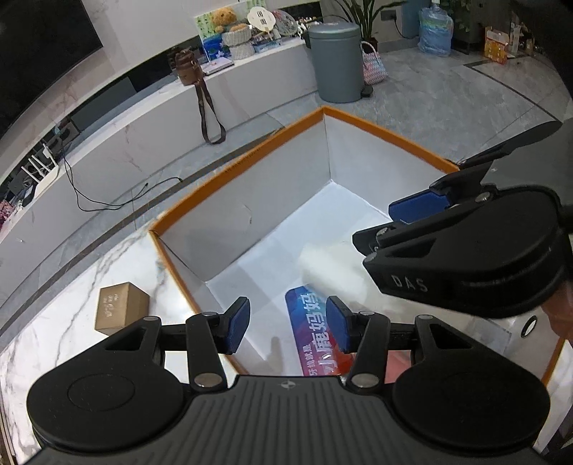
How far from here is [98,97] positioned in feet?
3.132

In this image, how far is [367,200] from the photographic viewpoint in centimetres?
30.8

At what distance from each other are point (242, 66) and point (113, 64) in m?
0.647

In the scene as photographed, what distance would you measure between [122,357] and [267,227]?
246 mm

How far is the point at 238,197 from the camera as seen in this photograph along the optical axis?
24.7cm

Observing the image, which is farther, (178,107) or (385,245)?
(178,107)

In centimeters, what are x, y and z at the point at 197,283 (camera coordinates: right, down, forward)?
(-8.7, 4.3, 24.8)

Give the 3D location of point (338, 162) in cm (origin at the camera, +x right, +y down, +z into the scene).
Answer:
(6.0, -8.9, 29.8)

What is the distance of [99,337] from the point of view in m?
0.283

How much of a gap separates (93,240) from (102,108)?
677 millimetres

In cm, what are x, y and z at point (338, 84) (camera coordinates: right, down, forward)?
(24.4, -73.2, 110.3)

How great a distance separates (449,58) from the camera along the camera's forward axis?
1.397 metres

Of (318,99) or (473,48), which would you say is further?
(473,48)

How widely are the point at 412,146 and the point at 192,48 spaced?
4.423 feet

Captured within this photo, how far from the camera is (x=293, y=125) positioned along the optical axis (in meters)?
0.241

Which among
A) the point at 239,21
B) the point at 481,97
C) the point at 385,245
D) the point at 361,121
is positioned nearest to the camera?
the point at 385,245

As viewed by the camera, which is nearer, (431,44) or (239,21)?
(239,21)

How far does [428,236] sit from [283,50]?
1.304 meters

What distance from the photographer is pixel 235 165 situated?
0.222m

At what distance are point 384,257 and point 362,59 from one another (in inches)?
50.79

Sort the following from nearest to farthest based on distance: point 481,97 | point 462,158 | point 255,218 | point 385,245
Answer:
point 385,245 < point 255,218 < point 462,158 < point 481,97

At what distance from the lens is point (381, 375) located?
6.2 centimetres

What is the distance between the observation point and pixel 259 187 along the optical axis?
258 millimetres
